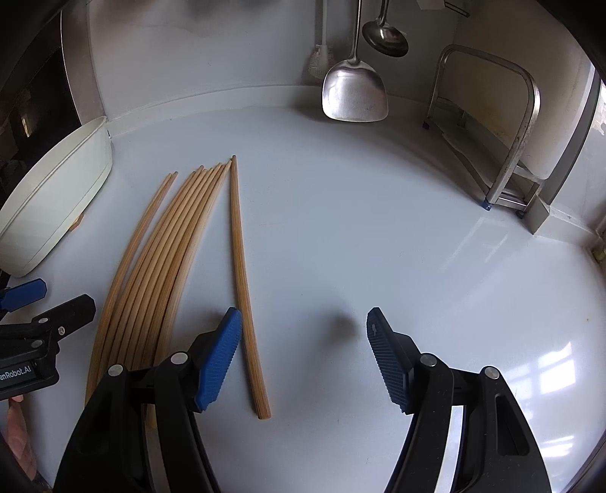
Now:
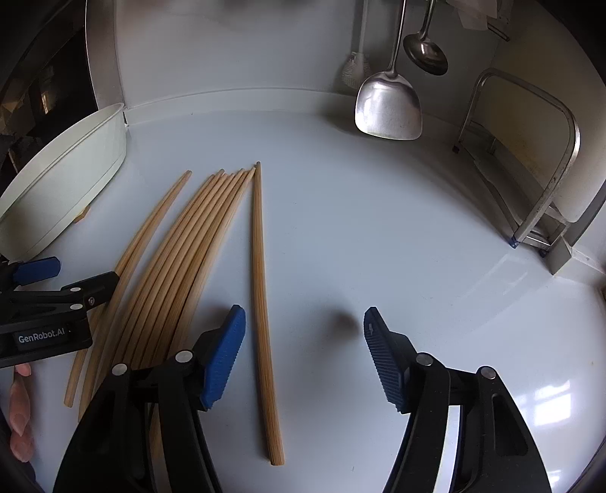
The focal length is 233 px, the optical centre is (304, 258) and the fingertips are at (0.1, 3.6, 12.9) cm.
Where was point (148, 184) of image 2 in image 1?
[137, 188]
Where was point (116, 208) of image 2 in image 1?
[108, 213]
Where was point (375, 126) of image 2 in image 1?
[342, 111]
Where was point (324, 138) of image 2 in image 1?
[294, 128]
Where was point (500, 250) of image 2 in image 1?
[476, 215]
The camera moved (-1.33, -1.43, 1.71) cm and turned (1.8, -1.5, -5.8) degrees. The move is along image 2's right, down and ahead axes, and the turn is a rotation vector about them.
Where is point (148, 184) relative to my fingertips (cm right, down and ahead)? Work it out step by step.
In image 1: (137, 188)
Lens distortion: too large to triangulate
Estimated depth ≈ 19.8 cm
Right of the camera ≈ -16.6 cm
Down from the camera ≈ -7.9 cm
Offset = (right, down, depth) − fingertips = (-16.6, -7.9, 19.8) − (0.1, 3.6, 12.9) = (-16.7, -11.5, 6.9) cm
Is that point where the fingertips would close? no
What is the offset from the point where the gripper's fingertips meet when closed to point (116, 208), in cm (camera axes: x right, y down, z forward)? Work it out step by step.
In image 1: (108, 213)
Lens distortion: too large to triangulate
Estimated depth ≈ 17.6 cm
Right of the camera ≈ -19.3 cm
Down from the camera ≈ -5.2 cm
Offset = (right, down, depth) − fingertips = (-19.3, -5.2, 17.6) − (0.1, 3.6, 12.9) = (-19.4, -8.8, 4.7) cm
Is that point where the fingertips would close? no
